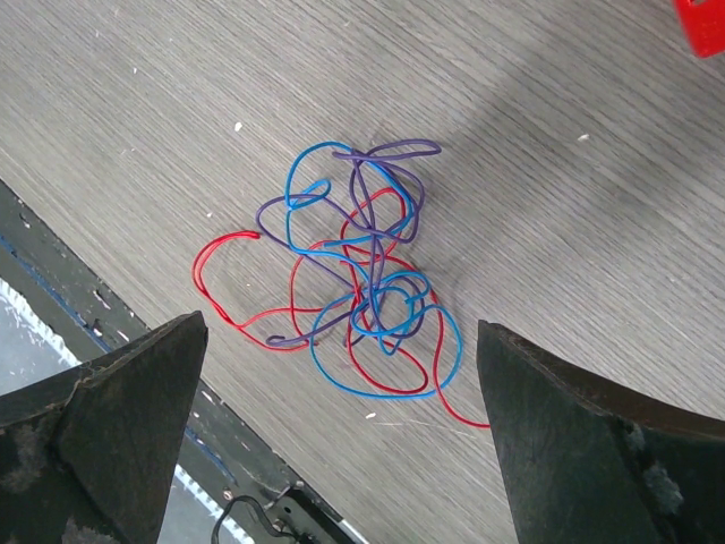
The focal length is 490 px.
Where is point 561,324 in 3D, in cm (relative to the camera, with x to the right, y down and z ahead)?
(9.1, 2.4, 22.7)

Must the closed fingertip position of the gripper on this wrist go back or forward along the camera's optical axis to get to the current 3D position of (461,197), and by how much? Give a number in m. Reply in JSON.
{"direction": "forward", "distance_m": 0.077}

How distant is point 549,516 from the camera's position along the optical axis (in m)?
0.098

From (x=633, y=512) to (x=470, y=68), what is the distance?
0.179m

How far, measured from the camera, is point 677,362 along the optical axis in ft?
0.687

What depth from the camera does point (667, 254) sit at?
0.197m

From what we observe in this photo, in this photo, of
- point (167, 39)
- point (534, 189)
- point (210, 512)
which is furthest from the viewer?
point (210, 512)

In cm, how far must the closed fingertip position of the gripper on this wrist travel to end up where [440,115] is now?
11.8

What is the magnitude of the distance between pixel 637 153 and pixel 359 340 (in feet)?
0.545

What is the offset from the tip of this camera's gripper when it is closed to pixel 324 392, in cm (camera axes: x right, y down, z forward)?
(-1.7, 6.0, 16.4)

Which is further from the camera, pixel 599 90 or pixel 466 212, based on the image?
pixel 466 212

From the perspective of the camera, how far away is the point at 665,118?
0.181m

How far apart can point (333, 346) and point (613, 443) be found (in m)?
0.227

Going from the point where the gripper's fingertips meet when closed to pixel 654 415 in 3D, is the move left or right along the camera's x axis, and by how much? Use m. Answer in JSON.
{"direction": "right", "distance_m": 0.053}

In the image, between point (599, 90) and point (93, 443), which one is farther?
point (599, 90)

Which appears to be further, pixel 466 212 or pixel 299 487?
pixel 299 487

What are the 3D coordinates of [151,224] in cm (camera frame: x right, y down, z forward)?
(-14.5, -3.2, 33.0)

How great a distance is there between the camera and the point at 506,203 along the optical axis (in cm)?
21.8

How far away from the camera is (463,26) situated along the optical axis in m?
0.200

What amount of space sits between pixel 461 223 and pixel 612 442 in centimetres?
16.2

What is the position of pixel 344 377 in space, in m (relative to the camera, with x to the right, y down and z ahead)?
(-0.011, 0.065, 0.300)

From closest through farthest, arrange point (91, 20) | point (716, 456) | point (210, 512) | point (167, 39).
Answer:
point (716, 456) → point (167, 39) → point (91, 20) → point (210, 512)

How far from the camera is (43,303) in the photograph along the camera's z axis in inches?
16.94

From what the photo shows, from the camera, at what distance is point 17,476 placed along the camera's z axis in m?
0.065

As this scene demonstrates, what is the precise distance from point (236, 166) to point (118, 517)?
216 mm

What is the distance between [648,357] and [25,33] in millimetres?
416

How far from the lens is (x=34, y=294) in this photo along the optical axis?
43.2 cm
